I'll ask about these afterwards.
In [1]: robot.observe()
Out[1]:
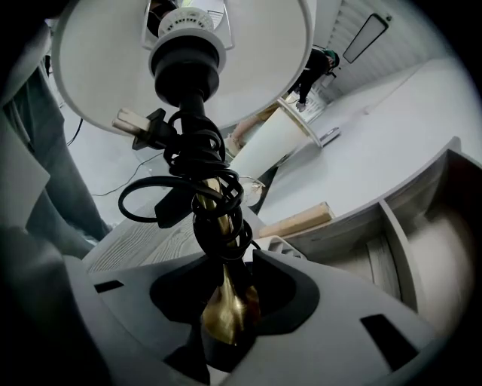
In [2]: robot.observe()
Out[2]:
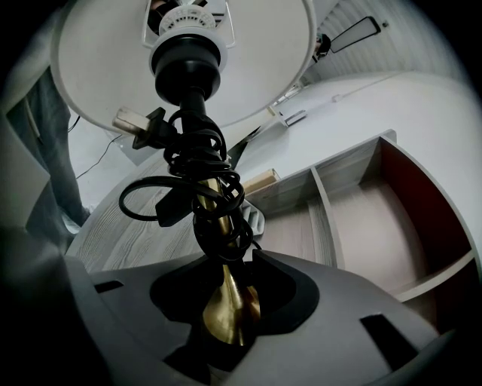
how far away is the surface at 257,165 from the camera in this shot 0.90 metres
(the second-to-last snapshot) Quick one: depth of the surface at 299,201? 0.63 metres
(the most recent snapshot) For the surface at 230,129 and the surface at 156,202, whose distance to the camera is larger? the surface at 230,129
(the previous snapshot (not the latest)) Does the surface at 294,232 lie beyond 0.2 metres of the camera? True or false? true
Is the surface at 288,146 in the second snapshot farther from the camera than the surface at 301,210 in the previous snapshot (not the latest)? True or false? true
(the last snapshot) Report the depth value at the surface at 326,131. 0.56 metres
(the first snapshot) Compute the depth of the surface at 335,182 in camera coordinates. 0.47 metres
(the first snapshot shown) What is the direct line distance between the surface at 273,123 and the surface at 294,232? 0.72 metres
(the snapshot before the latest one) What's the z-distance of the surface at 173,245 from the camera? 0.22 metres
